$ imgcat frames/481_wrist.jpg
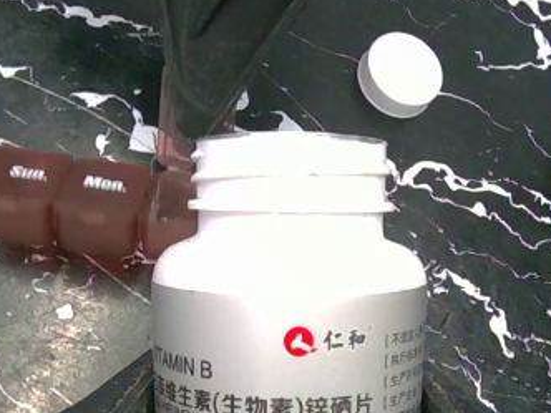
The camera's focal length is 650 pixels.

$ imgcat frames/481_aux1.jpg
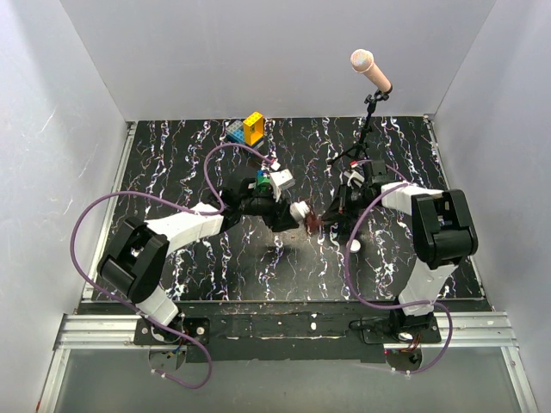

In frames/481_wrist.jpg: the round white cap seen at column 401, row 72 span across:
40mm
